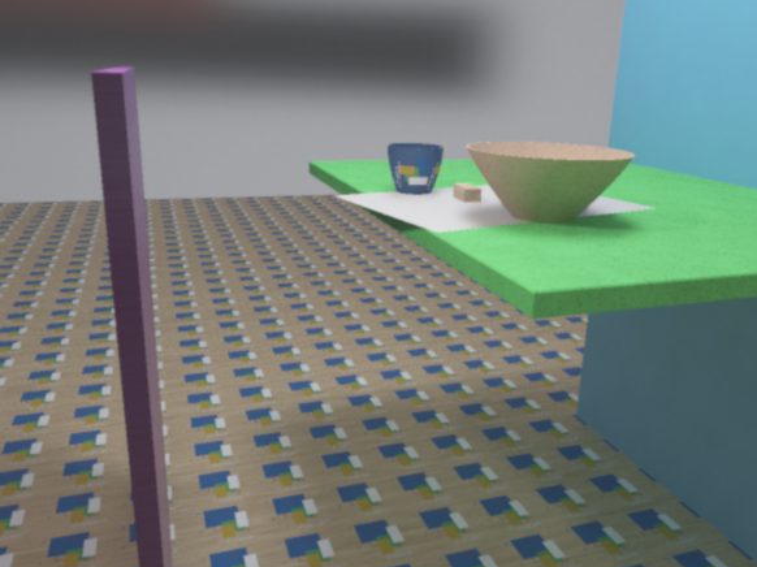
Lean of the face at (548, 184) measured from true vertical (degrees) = 36
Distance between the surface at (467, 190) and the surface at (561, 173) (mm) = 244
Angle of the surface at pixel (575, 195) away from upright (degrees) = 39
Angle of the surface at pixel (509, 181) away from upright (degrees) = 37
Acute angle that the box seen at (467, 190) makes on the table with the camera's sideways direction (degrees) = 77
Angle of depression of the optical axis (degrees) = 17
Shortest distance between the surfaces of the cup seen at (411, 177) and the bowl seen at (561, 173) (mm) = 104
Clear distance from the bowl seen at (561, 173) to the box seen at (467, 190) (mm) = 56
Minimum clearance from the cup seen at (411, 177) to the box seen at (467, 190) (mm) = 35
